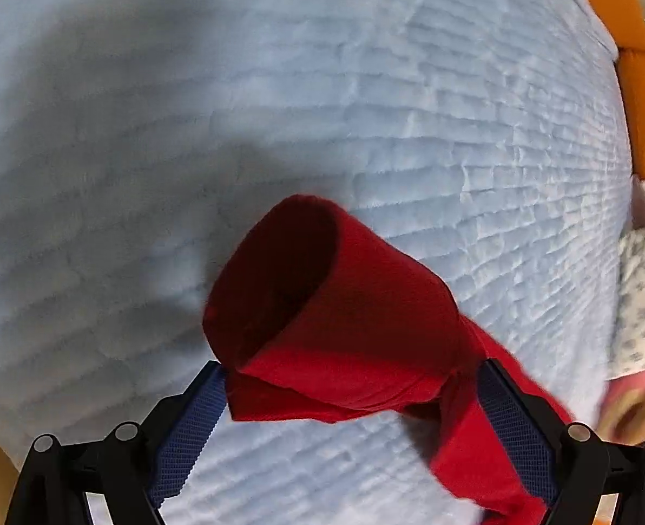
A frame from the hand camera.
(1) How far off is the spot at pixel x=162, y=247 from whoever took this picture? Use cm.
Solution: 11.0 centimeters
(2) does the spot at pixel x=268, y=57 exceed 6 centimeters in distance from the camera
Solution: yes
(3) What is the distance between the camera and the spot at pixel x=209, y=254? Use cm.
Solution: 11.9 centimeters
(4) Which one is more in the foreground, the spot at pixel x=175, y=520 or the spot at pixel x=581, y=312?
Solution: the spot at pixel x=175, y=520
